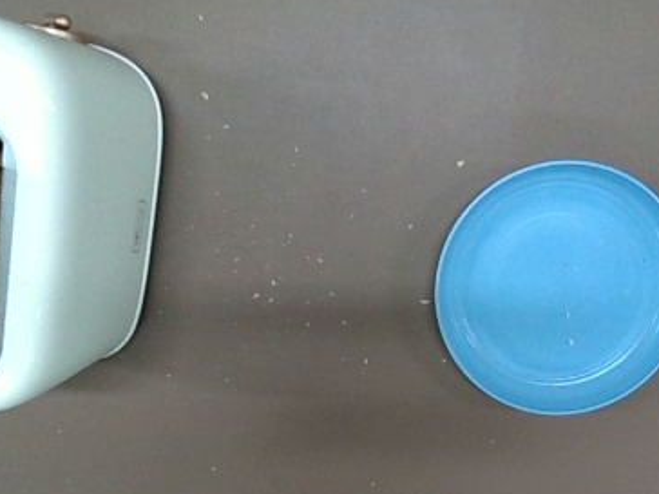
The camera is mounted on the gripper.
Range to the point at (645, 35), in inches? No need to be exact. It's 20 inches away.
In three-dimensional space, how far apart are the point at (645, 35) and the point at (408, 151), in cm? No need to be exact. Straight line: 20 centimetres.
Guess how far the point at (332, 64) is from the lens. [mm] Around 539 millimetres.
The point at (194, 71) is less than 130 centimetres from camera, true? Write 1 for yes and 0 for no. 1
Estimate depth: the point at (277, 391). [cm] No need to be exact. 57 centimetres.
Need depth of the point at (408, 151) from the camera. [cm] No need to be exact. The camera is 54 centimetres from the point at (408, 151).
